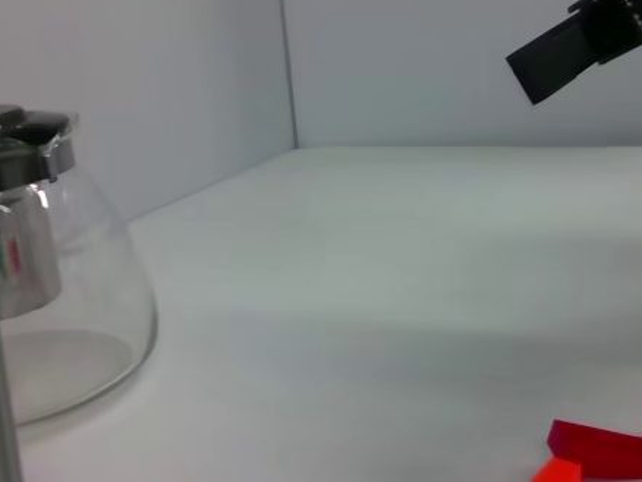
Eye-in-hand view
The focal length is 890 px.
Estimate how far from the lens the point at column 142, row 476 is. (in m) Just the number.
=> 0.320
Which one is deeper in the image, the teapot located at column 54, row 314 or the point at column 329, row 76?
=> point at column 329, row 76
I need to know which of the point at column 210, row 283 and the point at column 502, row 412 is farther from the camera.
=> point at column 210, row 283
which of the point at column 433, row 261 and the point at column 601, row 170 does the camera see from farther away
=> point at column 601, row 170
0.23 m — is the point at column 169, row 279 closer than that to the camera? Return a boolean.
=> false
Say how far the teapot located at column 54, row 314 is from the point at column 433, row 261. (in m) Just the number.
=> 0.226
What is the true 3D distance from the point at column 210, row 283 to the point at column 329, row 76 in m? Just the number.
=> 0.377
